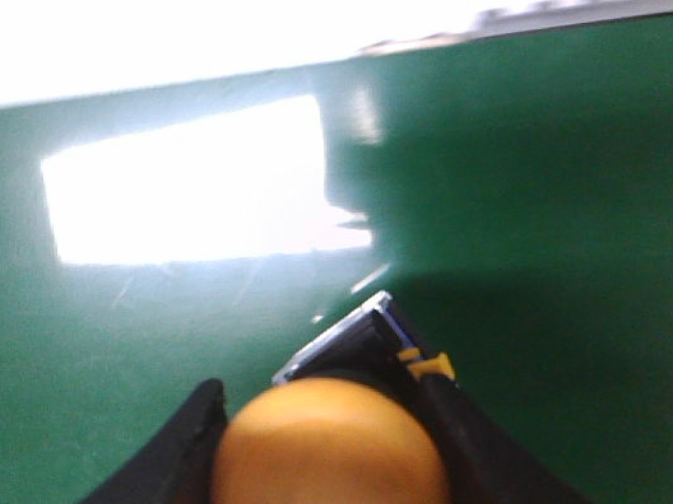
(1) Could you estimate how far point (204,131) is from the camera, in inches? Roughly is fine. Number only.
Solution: 7
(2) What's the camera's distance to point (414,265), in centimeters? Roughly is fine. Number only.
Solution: 18
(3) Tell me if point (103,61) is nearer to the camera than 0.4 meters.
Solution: yes
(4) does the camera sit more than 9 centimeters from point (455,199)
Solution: yes
